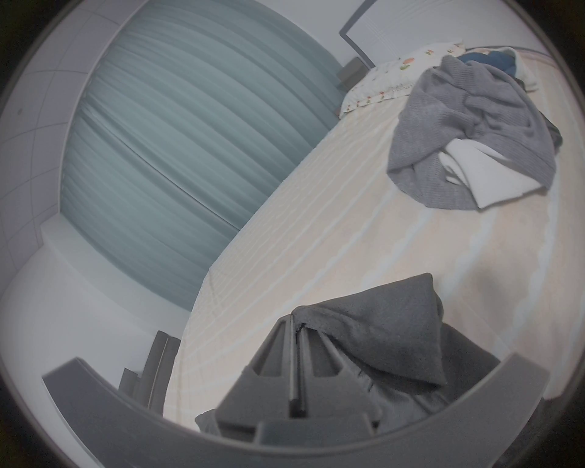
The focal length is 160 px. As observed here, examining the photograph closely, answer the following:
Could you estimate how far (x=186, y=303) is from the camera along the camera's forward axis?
6.144 feet

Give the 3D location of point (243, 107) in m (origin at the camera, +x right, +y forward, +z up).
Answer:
(-0.366, 0.975, 0.962)

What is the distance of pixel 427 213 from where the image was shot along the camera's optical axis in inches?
6.44

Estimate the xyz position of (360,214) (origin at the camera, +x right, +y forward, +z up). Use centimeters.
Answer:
(12.2, 26.7, 3.5)

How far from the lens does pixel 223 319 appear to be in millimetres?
437

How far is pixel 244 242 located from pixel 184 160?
969 mm

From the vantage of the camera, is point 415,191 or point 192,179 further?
point 192,179

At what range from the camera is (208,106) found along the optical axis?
92.1 cm

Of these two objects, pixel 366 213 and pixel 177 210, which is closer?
pixel 366 213

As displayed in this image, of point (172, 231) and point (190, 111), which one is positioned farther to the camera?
point (172, 231)

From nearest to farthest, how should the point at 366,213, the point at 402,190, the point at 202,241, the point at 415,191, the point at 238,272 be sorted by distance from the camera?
1. the point at 415,191
2. the point at 402,190
3. the point at 366,213
4. the point at 238,272
5. the point at 202,241

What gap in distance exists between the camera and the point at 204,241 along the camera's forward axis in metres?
1.47

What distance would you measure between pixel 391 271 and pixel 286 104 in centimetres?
135.1

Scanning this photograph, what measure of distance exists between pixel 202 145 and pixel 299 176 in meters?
0.92

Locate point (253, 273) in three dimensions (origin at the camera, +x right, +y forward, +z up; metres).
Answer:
(-0.117, 0.472, -0.120)

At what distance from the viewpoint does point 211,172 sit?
46.29 inches

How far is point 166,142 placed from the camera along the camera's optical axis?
98.0cm

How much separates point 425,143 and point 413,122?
32 millimetres

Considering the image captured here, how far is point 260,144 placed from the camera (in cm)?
113.3

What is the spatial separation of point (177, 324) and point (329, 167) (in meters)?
2.56

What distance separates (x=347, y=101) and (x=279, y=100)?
21.80 inches

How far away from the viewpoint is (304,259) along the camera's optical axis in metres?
0.32

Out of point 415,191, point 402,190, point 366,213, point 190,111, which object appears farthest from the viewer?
point 190,111
